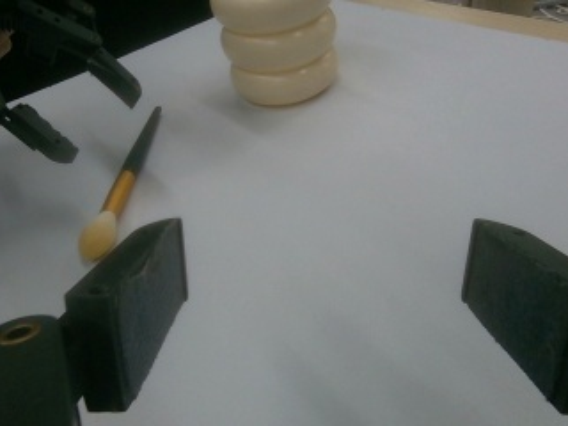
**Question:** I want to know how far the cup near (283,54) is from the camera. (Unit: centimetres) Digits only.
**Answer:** 31.3

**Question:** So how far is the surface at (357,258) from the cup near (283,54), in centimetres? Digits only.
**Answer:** 18.5

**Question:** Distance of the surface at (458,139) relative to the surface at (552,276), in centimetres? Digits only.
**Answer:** 23.5

